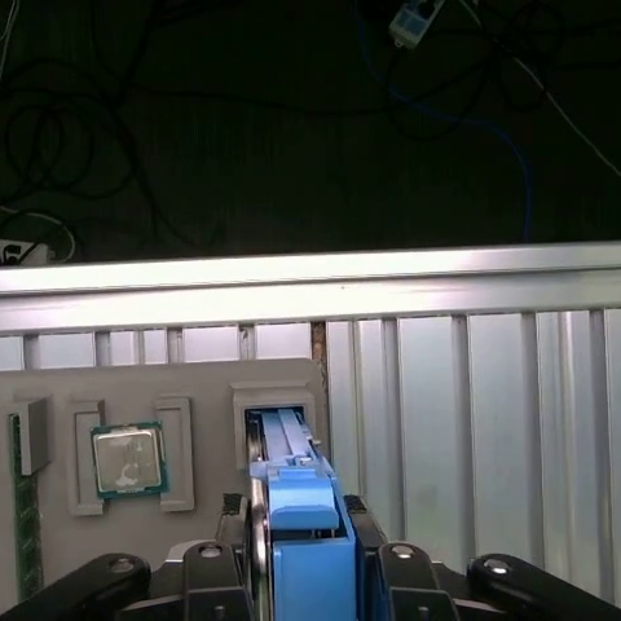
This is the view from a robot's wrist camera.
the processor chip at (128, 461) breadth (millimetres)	36
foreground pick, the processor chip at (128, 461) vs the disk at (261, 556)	disk
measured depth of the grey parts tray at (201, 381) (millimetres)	273
